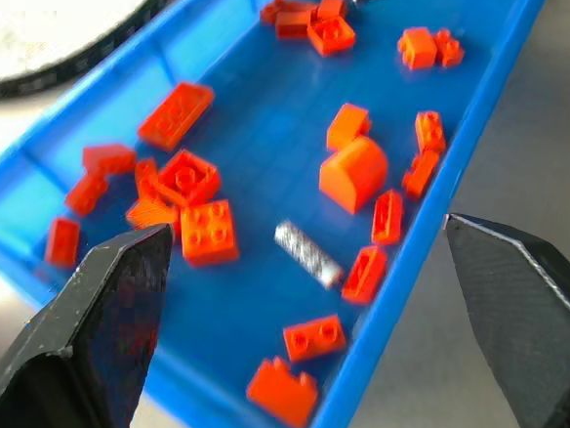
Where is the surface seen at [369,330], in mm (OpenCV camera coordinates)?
(34, 47, 153)

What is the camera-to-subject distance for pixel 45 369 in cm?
5.3

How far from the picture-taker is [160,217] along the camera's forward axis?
23.4 cm

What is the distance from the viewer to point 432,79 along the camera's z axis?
28.8 cm

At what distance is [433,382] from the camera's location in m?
0.19

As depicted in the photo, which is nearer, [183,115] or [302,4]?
[183,115]

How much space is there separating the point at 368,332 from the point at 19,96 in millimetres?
356

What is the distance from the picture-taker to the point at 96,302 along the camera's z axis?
61 millimetres

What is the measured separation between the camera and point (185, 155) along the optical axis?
0.810 ft

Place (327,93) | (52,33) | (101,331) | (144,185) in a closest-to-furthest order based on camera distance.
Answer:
(101,331)
(144,185)
(327,93)
(52,33)

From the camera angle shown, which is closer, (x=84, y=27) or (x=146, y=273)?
(x=146, y=273)

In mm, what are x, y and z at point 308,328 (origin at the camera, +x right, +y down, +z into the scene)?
(12, 58, 194)

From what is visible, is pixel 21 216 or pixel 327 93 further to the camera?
pixel 327 93

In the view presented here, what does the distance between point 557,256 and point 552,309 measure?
0.01m

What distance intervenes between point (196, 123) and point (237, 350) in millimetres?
170

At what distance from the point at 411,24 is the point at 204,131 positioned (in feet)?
0.63

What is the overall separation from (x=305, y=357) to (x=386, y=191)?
114 millimetres

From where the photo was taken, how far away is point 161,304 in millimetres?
91

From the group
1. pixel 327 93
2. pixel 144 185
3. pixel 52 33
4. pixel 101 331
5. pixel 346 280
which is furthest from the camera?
pixel 52 33

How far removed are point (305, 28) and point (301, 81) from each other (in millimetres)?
53

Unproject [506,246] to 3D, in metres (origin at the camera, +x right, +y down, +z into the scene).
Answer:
(0.043, 0.006, 0.076)

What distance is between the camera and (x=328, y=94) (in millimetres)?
290

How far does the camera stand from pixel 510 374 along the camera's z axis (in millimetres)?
76
